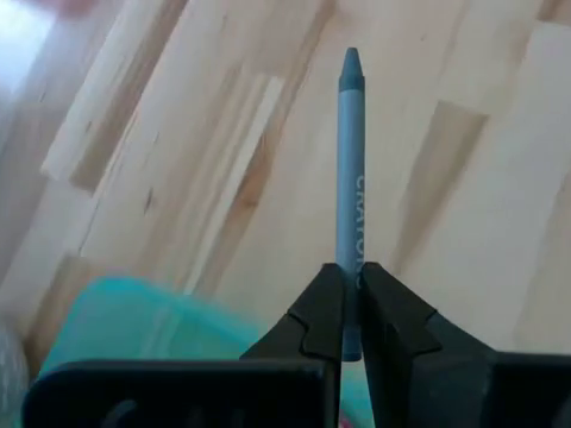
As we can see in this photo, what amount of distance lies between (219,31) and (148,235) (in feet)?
0.473

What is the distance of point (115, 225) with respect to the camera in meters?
0.255

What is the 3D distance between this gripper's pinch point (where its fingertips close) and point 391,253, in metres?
0.120

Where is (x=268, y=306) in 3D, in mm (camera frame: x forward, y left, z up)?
(228, 10, -54)

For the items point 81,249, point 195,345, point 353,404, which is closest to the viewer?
point 353,404

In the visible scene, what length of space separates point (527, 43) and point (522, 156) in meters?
0.073

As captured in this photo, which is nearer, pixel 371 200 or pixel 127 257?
pixel 371 200

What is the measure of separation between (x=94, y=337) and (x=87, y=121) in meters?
0.141

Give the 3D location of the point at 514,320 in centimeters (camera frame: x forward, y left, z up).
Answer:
(20.2, -12.7, -5.9)

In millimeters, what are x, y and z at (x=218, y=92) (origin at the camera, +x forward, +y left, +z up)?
(257, 43, 80)

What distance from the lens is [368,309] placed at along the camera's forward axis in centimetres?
8.2

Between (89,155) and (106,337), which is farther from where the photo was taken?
(89,155)

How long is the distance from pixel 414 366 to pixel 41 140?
296 mm

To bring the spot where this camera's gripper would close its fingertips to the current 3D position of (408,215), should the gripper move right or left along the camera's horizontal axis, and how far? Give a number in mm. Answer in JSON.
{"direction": "right", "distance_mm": 53}

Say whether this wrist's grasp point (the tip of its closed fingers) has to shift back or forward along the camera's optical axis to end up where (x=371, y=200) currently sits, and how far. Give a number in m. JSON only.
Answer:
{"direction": "forward", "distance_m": 0.119}

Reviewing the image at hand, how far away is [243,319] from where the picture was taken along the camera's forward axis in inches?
9.05

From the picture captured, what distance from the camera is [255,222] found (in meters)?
0.238

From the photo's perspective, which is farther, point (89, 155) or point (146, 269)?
point (89, 155)

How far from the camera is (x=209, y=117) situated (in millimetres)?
256

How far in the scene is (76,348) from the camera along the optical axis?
9.67 inches

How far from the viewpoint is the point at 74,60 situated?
0.282 metres

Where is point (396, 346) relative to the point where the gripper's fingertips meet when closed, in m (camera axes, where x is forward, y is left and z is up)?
(-0.045, 0.001, -0.002)

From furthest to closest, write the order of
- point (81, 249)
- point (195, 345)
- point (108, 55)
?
point (108, 55) > point (81, 249) > point (195, 345)

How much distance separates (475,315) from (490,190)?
0.072m

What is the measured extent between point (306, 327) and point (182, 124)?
8.54 inches

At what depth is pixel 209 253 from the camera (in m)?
0.240

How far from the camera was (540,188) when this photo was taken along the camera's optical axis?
0.688 ft
